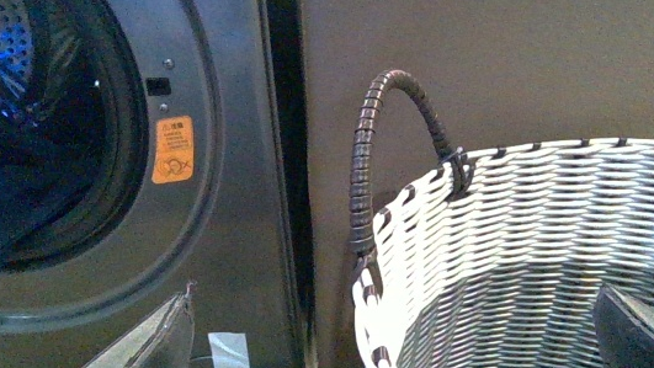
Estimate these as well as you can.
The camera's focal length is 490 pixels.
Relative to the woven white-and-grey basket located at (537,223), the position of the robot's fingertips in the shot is lower.
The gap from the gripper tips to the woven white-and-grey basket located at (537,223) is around 347 mm.
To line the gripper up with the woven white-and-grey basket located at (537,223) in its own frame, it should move 156 mm right and 159 mm down.
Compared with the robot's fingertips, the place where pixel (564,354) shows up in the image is lower.
